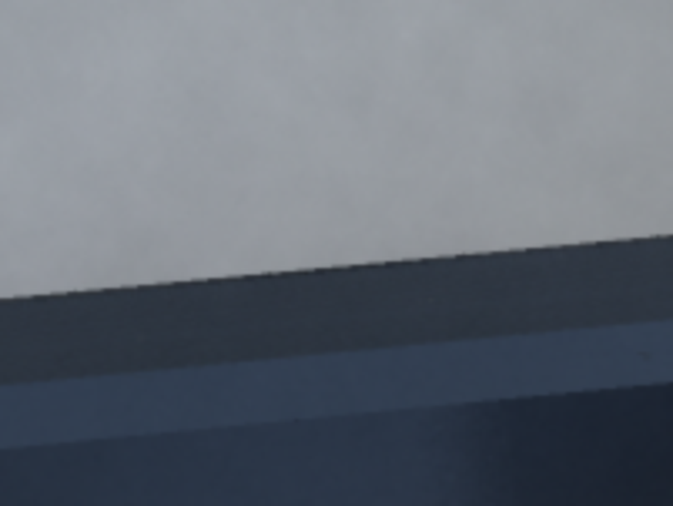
<question>closer one? point (155,112) / point (487,460)</question>
<answer>point (487,460)</answer>
<question>Based on this photo, what's the distance between point (155,112) and point (51,340)?</question>
<answer>74.5 centimeters</answer>
<question>From where the camera sits, does point (611,108) lie nearer than point (51,340)?</question>
<answer>no</answer>
<question>Compute the norm of the vector from point (611,108) to point (487,460).</question>
<answer>75.3 centimeters</answer>
